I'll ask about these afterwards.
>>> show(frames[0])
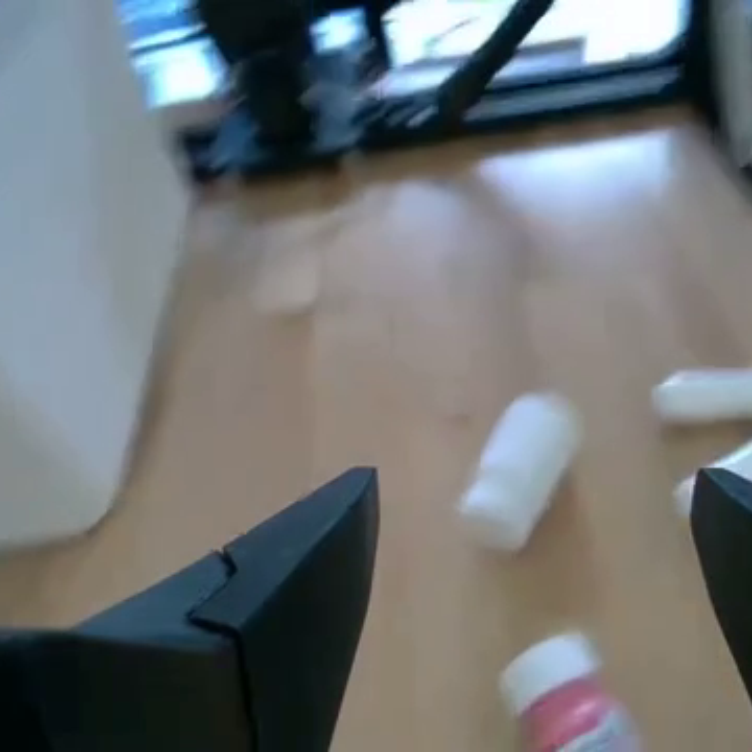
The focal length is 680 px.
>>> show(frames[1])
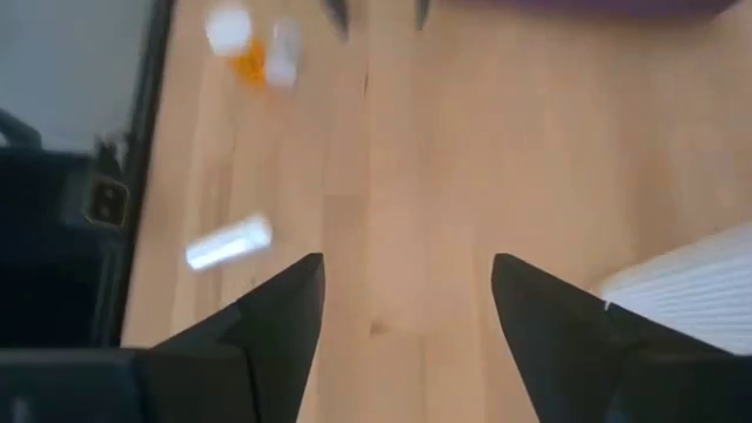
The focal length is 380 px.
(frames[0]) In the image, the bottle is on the right.
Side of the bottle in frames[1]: left.
